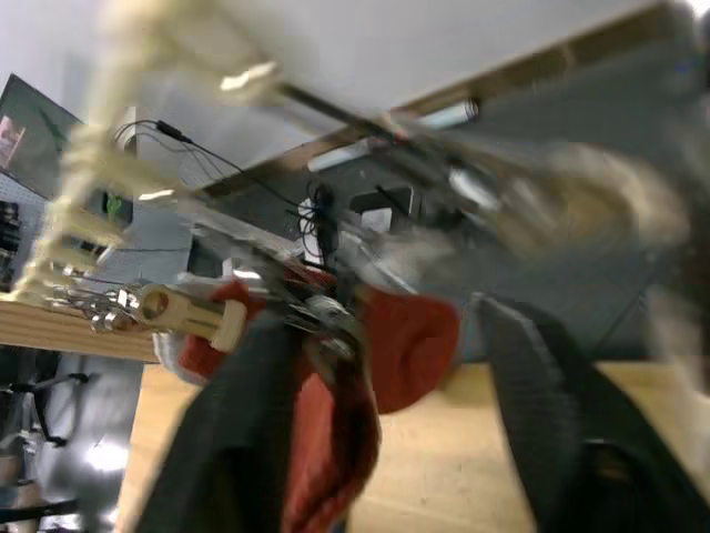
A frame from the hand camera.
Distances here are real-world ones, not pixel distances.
Q: how far apart point <222, 385> and point <638, 413>
Round it. Reply in plain English.
A: Looks like 0.07m.
Q: Please report the distance between the lens and point <485, 335>. Round it. Reply in plain English.
A: Somewhere near 0.09m.
Q: Measure how far point <382, 510> and point <446, 465> are from each other. Round it. Reply in plain English.
A: approx 0.07m
Q: Find the distance between point <416, 434> and point <485, 335>. Round it. Reply in plain English.
A: It's about 0.26m.
Q: Need depth of point <446, 465> from the camera. Round it. Reply in plain English.
A: Roughly 0.30m from the viewpoint.
Q: What distance separates point <17, 164> from the camera? Round it. Reply in plain English.
A: Approximately 1.14m.
